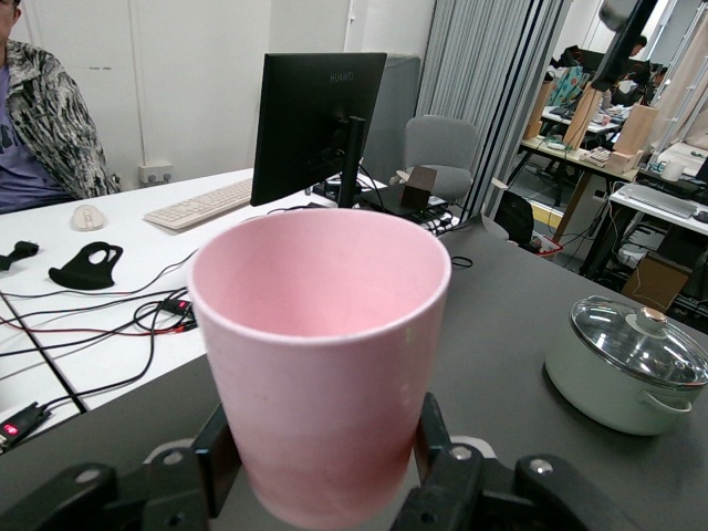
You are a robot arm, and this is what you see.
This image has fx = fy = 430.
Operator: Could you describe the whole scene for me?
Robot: A black gripper is at a pink cup above a dark grey tabletop, with a pale pot under a glass lid off to the right. Behind it, a white desk holds a keyboard, a mouse, tangled cables and a black monitor, and a person in a patterned shirt is at the left edge. More cluttered desks fill the background on the right.
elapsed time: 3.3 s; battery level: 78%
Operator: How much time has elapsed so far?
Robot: The elapsed time is 3.3 s.
Operator: How far into the scene is the table @ [508, 332], counting from the camera? Round it. Use a full sentence.
Robot: The table @ [508, 332] appears at a camera distance of 3 feet.
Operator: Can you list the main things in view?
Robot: Cup, pot, monitor, keyboard, mouse, cables, chair, desks
Operator: The spot at [474, 65] vs the spot at [443, 230]: how much deeper into the scene is the first? Round it. Use a full sentence.
Robot: The depth of the spot at [474, 65] exceeds that of the spot at [443, 230] by 3 feet.
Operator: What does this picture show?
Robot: It shows a pink cup at a black gripper in a busy office or lab-like room, with a lidded pot and computer equipment around it.
Operator: distance camera the lidded pot @ [631, 371]
Round it. Use a full sentence.
Robot: The lidded pot @ [631, 371] appears at a camera distance of 2 feet.
